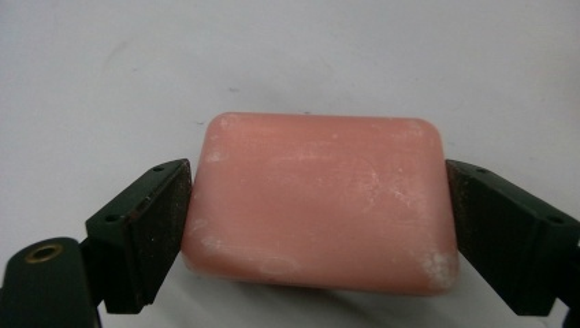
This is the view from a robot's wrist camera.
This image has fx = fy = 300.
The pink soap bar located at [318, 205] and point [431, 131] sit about 3.9cm from each other.
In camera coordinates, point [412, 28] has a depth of 14.9cm.
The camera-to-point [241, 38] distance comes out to 15.3cm.
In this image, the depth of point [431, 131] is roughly 8.3cm.
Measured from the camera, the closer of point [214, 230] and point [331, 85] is point [214, 230].
